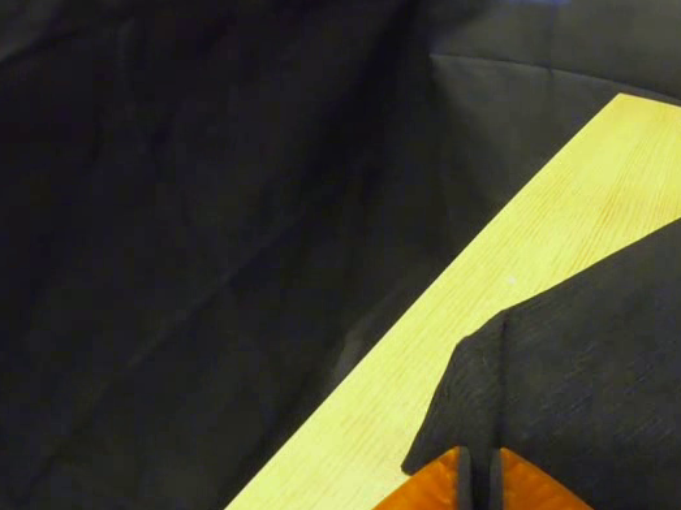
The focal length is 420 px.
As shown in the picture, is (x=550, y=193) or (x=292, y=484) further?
(x=550, y=193)

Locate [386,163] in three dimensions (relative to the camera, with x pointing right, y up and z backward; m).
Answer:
(0.076, 0.189, -0.736)

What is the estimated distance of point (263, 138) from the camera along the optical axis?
490mm

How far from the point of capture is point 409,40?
66.7cm

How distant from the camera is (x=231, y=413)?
58.7 centimetres

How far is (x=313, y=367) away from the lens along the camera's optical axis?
0.71m

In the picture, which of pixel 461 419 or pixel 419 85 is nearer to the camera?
pixel 461 419

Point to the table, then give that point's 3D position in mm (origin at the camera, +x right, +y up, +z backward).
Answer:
[384,422], at (14, -76, -154)

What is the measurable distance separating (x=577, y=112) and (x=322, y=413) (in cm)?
75.4

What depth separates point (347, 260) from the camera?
710 millimetres

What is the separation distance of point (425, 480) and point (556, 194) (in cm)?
24.3

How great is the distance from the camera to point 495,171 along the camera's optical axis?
819mm

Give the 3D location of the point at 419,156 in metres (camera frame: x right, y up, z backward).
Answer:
(0.152, 0.229, -0.813)

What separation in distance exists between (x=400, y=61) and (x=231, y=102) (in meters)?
0.39

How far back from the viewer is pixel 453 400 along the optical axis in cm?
15.0

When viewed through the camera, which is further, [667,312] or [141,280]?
[141,280]

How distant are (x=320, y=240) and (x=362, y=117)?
0.742 feet

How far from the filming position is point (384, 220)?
772mm
